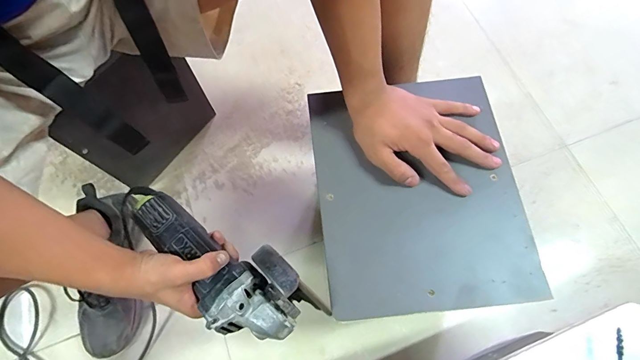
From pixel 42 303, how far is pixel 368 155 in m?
0.700

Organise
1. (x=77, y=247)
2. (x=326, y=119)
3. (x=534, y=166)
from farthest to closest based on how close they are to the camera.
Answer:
(x=534, y=166) → (x=326, y=119) → (x=77, y=247)

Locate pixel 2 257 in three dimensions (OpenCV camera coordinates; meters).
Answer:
(-0.274, 0.067, 0.307)

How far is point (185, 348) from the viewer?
0.659 metres

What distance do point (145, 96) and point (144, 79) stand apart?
0.030 meters

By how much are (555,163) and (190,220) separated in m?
0.706

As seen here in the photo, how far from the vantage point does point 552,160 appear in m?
0.723

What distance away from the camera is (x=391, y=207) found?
0.407m

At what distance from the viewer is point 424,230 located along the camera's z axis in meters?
0.396

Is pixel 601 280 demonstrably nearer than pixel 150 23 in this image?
No

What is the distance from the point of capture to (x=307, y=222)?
73.3 cm

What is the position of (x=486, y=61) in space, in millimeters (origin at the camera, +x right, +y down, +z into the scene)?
(381, -272, 816)

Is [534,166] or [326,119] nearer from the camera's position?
[326,119]

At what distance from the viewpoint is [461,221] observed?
404 millimetres

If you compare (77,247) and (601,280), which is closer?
(77,247)

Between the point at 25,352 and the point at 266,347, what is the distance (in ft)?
1.438

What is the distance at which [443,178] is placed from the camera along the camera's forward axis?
0.402 metres

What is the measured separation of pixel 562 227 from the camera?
2.289ft

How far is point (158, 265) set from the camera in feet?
1.236

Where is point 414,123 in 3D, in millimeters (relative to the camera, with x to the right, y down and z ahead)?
(106, -63, 397)

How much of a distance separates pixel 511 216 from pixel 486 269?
0.070 meters

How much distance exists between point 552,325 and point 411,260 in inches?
17.99

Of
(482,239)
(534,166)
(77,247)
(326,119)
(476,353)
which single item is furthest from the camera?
(534,166)
